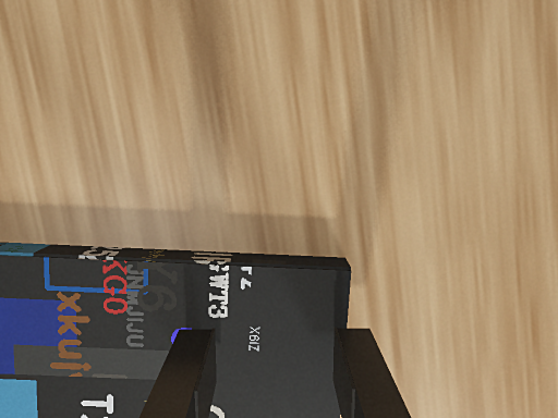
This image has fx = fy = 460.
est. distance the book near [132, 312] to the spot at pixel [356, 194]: 9.1 centimetres
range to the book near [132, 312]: 16.1 centimetres
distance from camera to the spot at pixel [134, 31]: 15.9 centimetres
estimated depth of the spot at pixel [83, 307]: 16.0 centimetres
